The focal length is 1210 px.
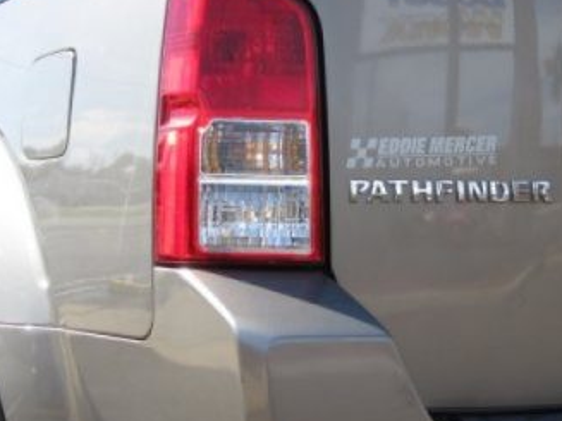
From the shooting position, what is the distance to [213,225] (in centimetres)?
180

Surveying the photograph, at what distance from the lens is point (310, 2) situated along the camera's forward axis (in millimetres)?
1828

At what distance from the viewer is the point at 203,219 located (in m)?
1.80

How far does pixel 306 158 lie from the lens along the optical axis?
1805 mm

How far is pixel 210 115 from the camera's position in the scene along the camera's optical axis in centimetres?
181

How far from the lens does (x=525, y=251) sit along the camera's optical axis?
1.88m

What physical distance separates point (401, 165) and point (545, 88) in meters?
0.28

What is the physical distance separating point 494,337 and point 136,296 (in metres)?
0.56

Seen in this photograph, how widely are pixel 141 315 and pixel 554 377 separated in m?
0.66

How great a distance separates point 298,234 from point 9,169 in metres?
0.81

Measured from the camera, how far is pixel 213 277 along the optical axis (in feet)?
5.84

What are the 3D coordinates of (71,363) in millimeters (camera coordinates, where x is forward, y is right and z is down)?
(2026, -353, 258)

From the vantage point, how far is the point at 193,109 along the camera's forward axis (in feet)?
5.99

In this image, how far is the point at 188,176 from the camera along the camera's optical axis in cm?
181

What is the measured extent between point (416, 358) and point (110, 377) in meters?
0.50

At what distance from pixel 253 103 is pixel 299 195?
0.50 feet

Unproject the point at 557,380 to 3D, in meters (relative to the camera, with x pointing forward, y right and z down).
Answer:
(1.91, 0.44, 0.27)

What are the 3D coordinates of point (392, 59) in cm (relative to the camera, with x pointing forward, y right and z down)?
(185, 17, -23)
